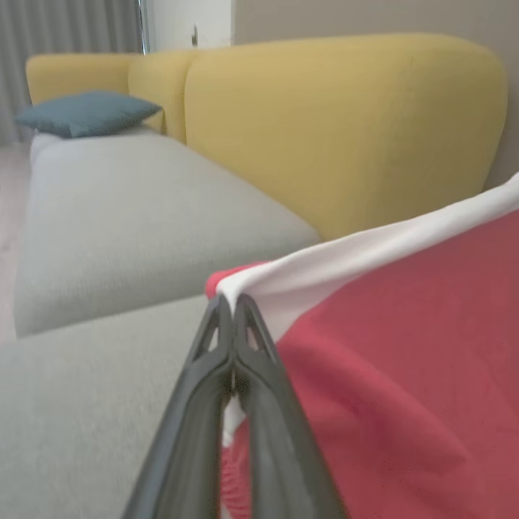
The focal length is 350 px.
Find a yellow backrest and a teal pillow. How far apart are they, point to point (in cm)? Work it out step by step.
Yellow backrest: pixel (351, 121), depth ≈ 63.1 cm
Teal pillow: pixel (98, 112), depth ≈ 146.4 cm
Gap across the image ≈ 87.3 cm
Depth gap = 146.4 - 63.1 = 83.3 cm
Total distance = sqrt(gap across the image^2 + depth gap^2) = sqrt(87.3^2 + 83.3^2) = 120.7 cm
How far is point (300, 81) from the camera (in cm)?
75.6
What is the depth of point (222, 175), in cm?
96.3
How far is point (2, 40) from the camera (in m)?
2.73
